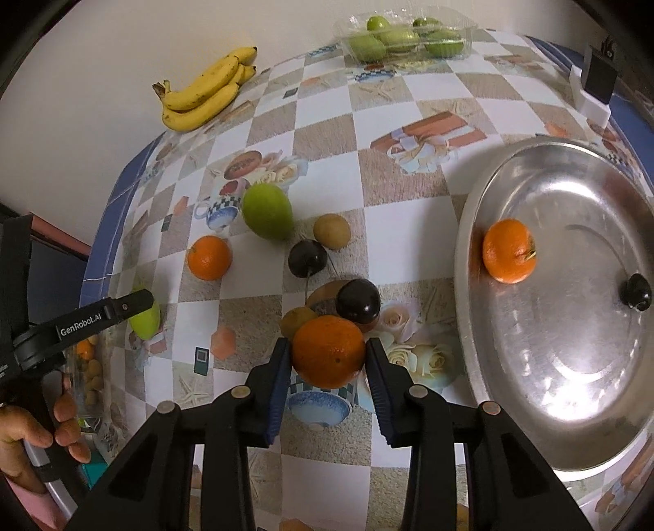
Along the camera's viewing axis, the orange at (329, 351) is 10.7 centimetres out.
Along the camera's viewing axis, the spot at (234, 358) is 18.4 centimetres out.
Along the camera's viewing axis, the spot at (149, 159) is 40.3 centimetres out.
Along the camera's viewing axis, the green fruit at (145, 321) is 19.6 centimetres out.
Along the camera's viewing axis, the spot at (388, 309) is 15.4 centimetres out.
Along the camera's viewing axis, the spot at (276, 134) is 24.5 centimetres out.
